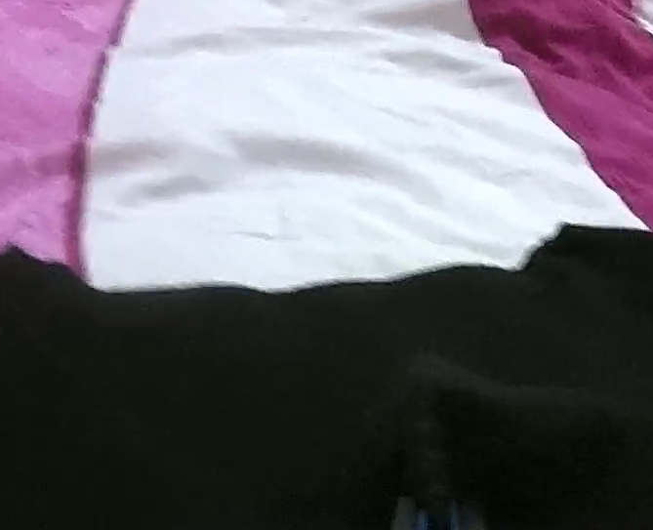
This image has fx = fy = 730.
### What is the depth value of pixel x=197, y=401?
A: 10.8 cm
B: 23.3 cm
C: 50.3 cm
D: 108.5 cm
B

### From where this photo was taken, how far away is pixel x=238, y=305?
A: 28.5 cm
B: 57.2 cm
A

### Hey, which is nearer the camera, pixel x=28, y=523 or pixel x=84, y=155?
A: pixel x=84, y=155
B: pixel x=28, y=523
B

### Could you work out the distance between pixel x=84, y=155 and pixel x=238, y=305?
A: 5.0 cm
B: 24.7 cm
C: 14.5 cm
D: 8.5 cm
C

